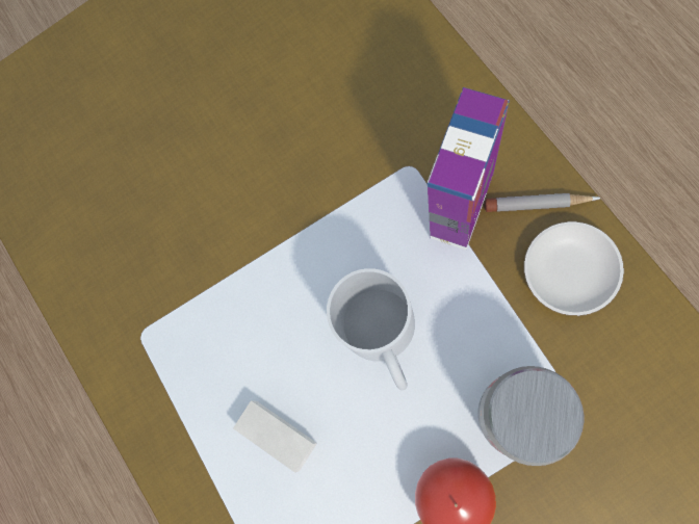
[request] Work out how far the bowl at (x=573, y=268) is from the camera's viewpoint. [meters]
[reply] About 0.698 metres
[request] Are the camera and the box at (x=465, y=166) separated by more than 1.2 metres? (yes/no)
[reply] No
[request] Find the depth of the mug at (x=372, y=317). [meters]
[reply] About 0.713 metres
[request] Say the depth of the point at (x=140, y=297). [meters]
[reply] About 0.755 metres
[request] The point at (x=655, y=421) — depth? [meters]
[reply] About 0.660 metres
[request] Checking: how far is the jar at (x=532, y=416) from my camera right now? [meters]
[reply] About 0.566 metres
